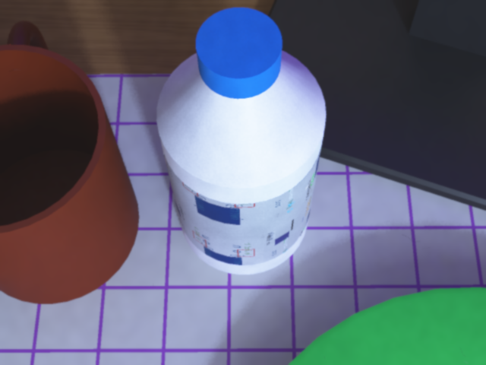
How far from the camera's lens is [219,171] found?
27.8cm

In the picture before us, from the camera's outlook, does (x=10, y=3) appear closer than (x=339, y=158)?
No

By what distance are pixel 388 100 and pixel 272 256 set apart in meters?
0.12

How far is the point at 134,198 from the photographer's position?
1.237ft

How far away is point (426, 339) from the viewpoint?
1.138ft

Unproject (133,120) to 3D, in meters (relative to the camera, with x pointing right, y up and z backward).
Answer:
(-0.063, 0.035, -0.417)

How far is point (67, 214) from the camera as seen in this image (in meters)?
0.29

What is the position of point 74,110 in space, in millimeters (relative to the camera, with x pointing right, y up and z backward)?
(-83, 35, -359)

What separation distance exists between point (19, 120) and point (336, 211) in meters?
0.17

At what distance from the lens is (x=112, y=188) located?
323 mm

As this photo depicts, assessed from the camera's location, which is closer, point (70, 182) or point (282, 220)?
point (282, 220)

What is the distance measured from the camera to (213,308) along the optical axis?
1.213 ft

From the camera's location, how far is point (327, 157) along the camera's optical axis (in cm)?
40.0

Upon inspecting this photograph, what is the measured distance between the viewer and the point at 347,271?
1.237 ft

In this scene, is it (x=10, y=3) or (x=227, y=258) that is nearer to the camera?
(x=227, y=258)

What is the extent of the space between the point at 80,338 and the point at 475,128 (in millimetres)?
237

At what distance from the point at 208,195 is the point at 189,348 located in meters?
0.10

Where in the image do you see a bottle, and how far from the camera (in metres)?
(241, 143), 0.271 metres
